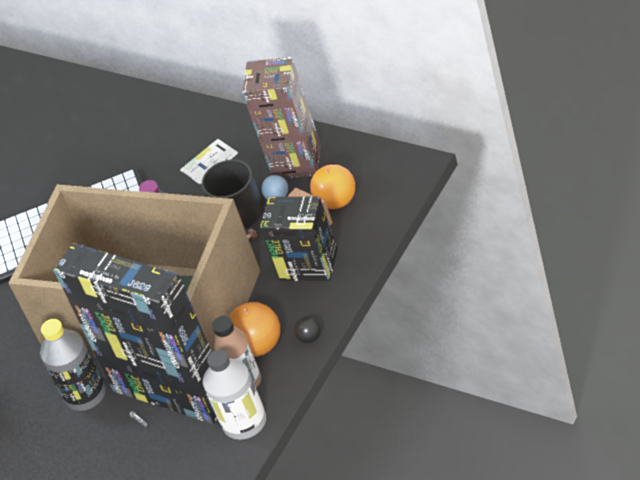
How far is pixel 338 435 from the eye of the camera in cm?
419.7

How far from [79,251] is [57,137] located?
2.104 ft

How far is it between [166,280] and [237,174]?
1.604 ft

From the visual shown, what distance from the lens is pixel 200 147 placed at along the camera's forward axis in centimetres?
347.8

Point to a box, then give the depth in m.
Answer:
[281,117], 3.277 m

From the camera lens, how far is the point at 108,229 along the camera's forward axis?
328.3 centimetres

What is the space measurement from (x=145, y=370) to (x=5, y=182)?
0.62m

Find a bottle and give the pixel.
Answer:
(71, 367)

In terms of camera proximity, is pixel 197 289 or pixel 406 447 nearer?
pixel 197 289

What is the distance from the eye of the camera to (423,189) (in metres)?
3.30

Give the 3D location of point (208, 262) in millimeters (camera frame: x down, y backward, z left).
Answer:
(33, -3077, 165)

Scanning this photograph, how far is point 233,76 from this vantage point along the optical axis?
3.74m

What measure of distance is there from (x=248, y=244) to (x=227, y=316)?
209mm

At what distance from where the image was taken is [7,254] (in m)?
3.39

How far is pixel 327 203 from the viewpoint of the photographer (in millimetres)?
3284

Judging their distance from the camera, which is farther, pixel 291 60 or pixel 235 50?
pixel 235 50

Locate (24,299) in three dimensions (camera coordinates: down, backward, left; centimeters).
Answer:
(9.0, -315.5, 44.8)

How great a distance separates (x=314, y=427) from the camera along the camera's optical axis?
4.22 m

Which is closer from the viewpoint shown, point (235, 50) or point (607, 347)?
point (235, 50)
